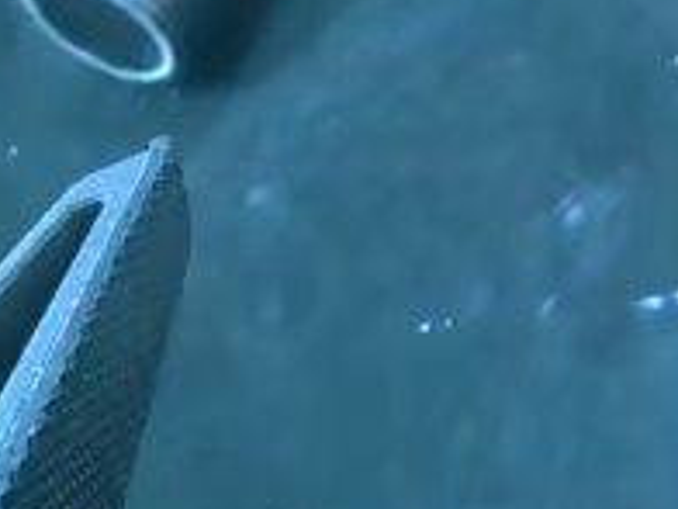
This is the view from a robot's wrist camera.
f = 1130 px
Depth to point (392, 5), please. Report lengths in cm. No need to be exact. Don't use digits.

Twenty-nine centimetres.

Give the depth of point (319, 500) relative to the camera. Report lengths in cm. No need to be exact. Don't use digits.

Twenty-five centimetres.

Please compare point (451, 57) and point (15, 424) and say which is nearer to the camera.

Point (15, 424).

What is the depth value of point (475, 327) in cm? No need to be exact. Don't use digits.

Twenty-five centimetres.

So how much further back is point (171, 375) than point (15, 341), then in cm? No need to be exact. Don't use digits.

Seventeen centimetres.

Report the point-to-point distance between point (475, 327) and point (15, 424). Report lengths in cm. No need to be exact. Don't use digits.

Sixteen centimetres.

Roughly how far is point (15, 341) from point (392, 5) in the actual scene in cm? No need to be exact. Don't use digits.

Twenty centimetres.

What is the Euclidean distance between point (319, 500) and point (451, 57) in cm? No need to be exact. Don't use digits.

Eleven centimetres.

